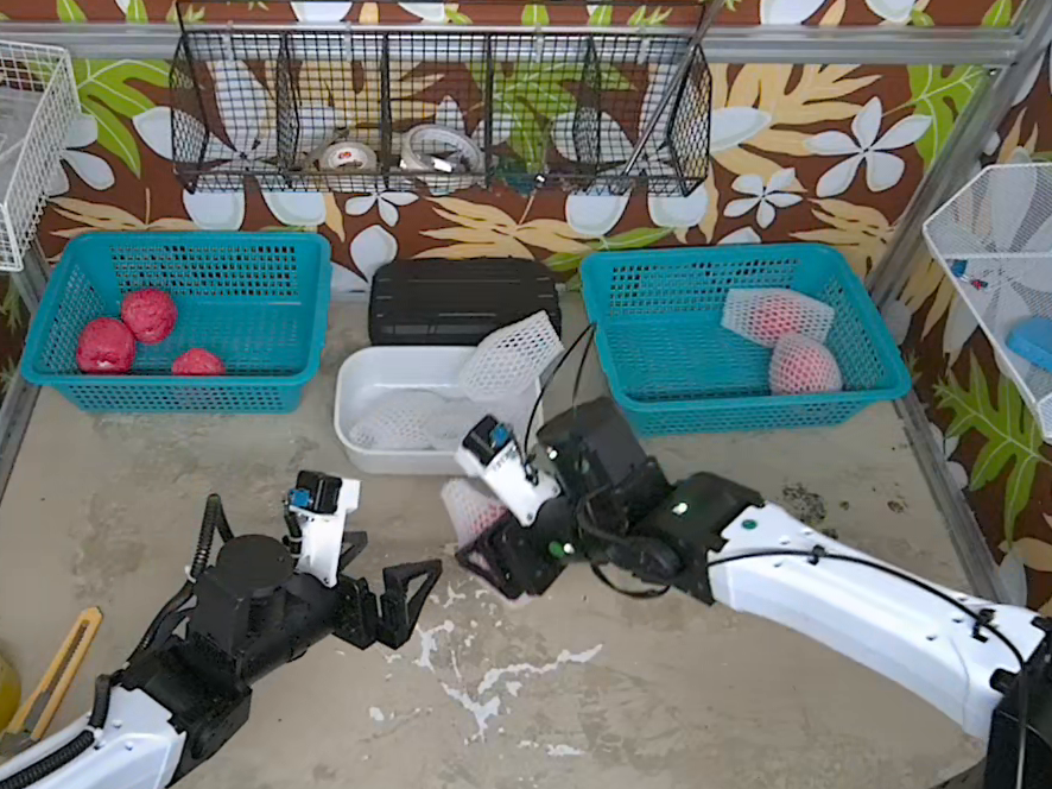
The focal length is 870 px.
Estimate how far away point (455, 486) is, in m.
0.836
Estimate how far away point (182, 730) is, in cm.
59.1
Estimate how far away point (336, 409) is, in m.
1.029
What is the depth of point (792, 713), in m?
0.873
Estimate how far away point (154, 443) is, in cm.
107.7
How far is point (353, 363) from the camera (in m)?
1.075
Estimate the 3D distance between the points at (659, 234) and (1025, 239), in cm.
41.2
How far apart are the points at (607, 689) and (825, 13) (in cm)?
75.8
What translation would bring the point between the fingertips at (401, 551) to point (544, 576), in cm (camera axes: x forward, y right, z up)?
-7.6, 12.2, -0.7
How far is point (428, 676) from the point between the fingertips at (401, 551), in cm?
16.8
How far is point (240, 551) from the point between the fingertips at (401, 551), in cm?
20.7
